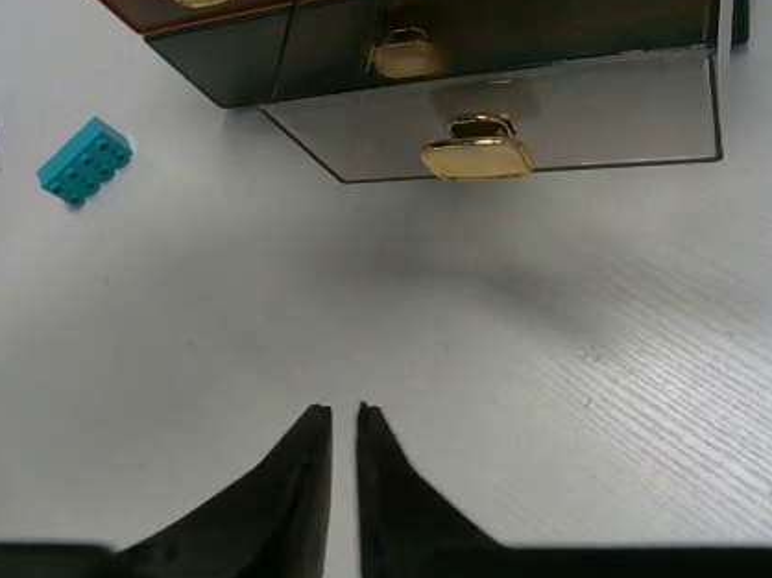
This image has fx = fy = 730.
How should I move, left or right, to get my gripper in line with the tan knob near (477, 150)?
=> Right.
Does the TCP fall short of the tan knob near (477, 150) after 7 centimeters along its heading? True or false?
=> True.
